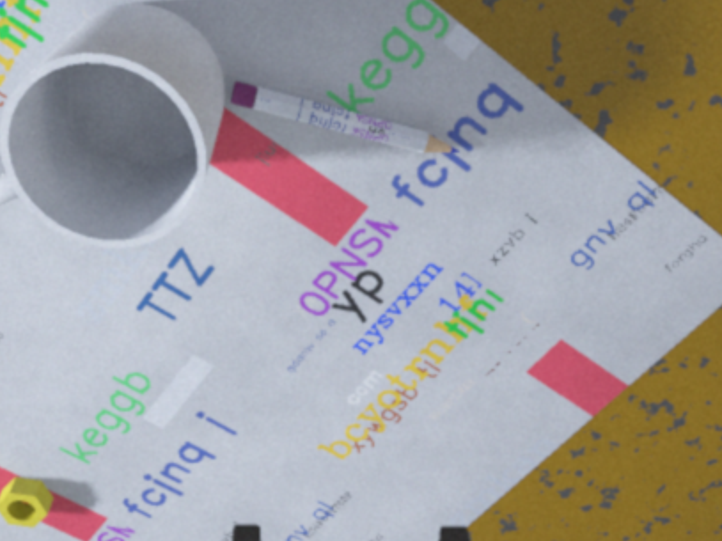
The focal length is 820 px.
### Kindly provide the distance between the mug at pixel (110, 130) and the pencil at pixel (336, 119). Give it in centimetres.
10.1

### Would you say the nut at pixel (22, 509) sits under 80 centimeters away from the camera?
Yep

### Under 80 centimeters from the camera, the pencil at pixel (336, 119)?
Yep

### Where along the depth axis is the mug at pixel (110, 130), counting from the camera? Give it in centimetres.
36.5

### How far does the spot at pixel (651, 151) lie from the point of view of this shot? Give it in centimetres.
39.2

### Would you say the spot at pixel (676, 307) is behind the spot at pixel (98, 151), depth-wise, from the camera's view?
Yep

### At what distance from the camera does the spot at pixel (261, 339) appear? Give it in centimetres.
42.9

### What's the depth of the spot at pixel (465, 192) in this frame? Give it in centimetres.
39.6

